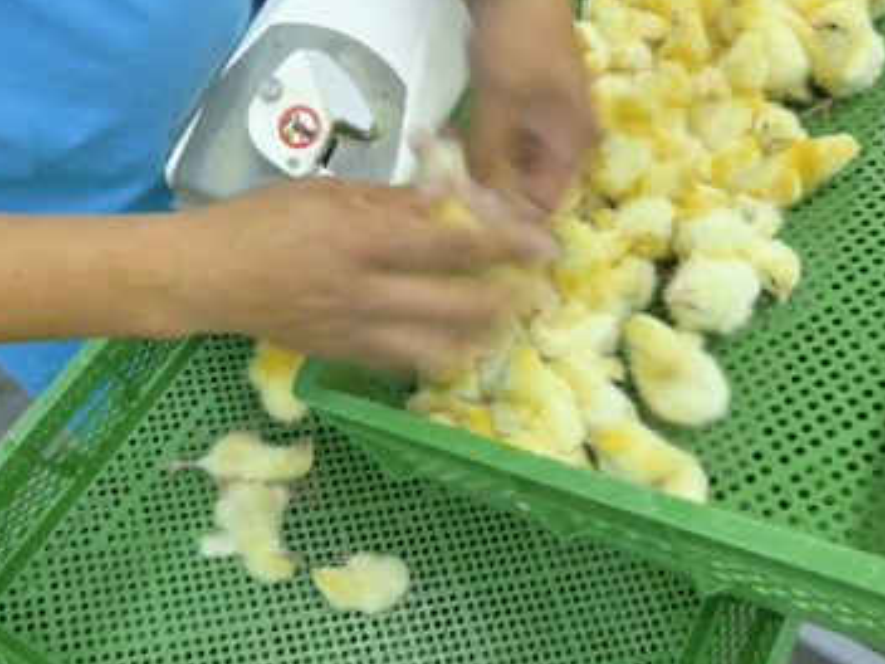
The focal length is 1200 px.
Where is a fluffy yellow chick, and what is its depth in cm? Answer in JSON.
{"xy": [252, 459], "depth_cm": 75.0}
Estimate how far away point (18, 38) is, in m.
0.592
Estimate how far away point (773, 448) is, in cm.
71.5
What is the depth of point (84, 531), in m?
0.749
